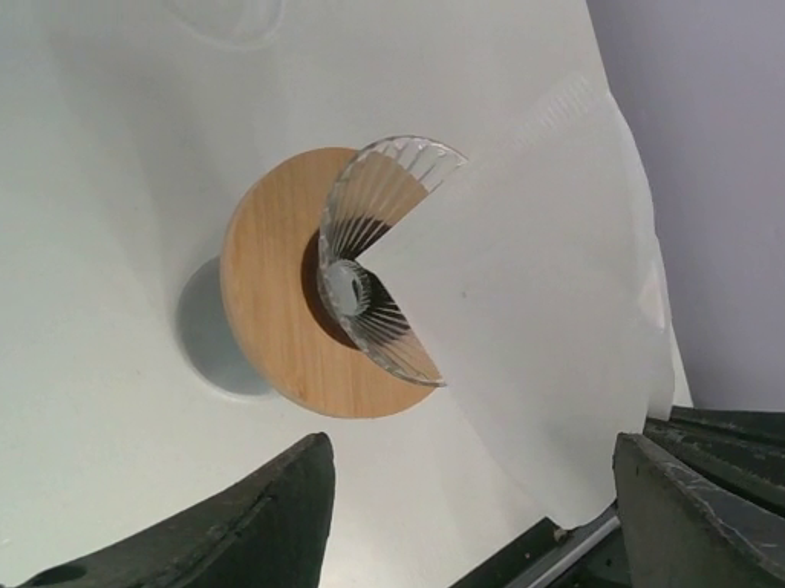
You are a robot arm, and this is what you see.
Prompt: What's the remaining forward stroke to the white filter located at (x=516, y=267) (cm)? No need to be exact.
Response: 4 centimeters

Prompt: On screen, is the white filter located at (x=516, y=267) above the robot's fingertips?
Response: yes

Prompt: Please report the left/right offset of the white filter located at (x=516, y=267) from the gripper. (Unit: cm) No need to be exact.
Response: right: 1 centimeter

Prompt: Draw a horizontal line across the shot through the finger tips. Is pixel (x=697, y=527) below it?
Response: yes

